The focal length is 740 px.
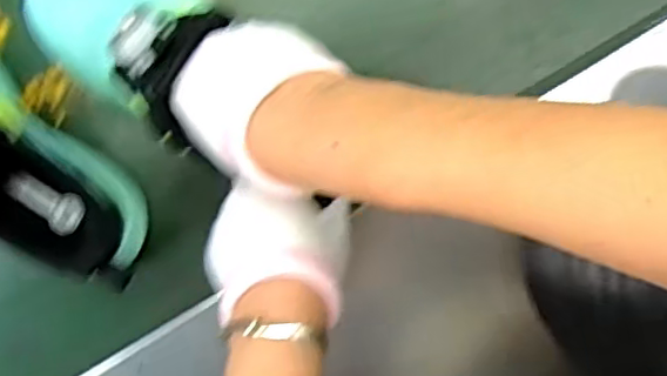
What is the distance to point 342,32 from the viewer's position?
49.3cm

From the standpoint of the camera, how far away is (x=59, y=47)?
45.4 centimetres

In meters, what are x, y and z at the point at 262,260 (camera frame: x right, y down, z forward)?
(-0.037, 0.038, 0.377)

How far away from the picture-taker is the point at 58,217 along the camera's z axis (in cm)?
47.1

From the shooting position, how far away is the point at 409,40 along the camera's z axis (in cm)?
49.6

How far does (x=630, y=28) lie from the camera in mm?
510

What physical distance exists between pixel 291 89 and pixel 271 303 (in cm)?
10.9

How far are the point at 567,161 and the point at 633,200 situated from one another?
0.026 m

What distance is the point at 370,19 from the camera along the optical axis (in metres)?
0.494

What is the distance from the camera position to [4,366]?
0.532 meters

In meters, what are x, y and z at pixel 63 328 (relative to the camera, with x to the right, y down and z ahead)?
(-0.205, 0.107, 0.543)

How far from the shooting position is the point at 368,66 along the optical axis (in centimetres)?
49.6

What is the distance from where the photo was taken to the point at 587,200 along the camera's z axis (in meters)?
0.253

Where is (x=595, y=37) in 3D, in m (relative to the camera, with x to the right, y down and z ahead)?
(0.173, -0.099, 0.509)
